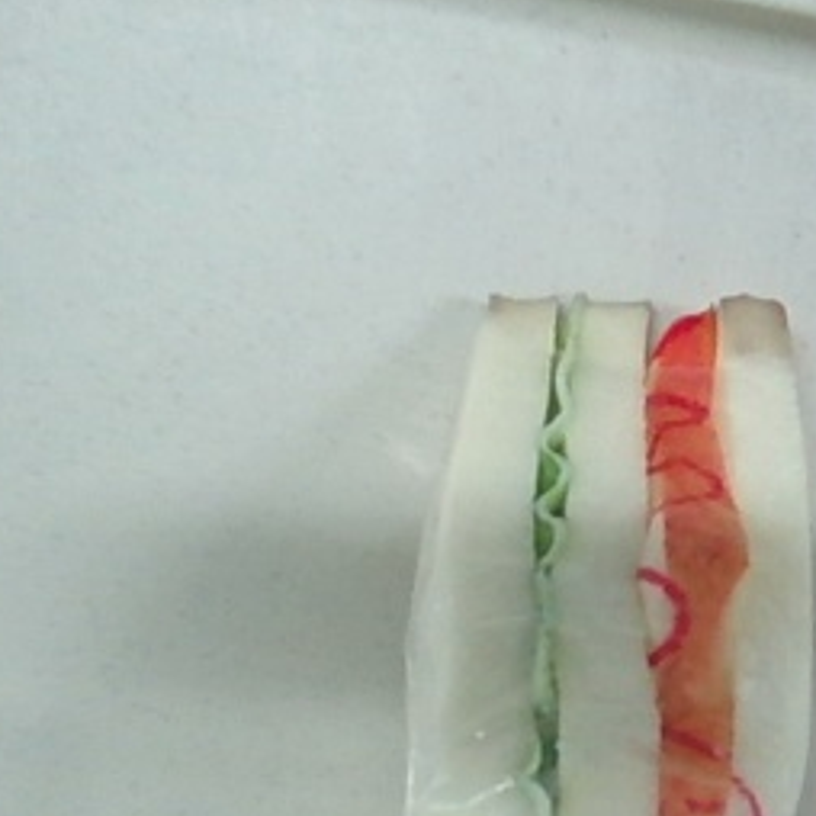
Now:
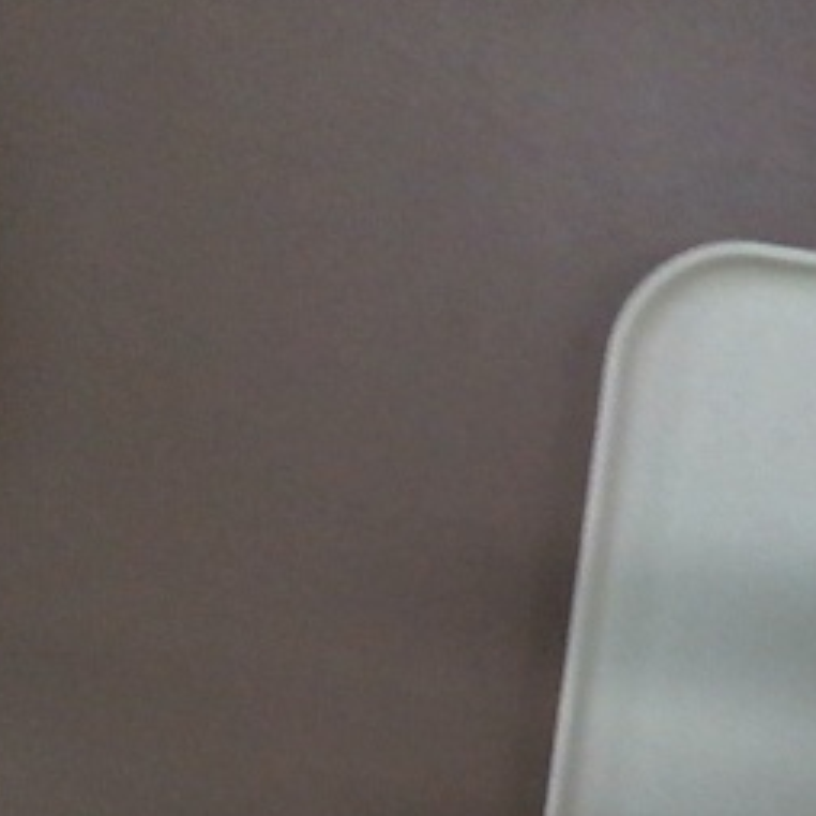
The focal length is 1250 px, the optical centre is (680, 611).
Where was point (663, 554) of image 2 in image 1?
out of view
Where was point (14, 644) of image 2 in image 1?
out of view
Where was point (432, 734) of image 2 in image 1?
out of view
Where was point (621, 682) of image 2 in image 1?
out of view
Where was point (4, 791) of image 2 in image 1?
out of view
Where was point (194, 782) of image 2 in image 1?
out of view
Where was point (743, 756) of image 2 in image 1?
out of view
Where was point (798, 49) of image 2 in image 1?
out of view
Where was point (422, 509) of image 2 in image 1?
out of view
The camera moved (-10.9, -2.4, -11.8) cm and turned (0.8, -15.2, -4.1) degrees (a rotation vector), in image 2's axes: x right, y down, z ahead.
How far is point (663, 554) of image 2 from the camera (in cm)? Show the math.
In image 1: out of view, so can't triangulate
Depth by eye ≈ 33.6 cm
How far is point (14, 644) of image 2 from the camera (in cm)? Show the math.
In image 1: out of view, so can't triangulate
Depth by eye ≈ 36.8 cm
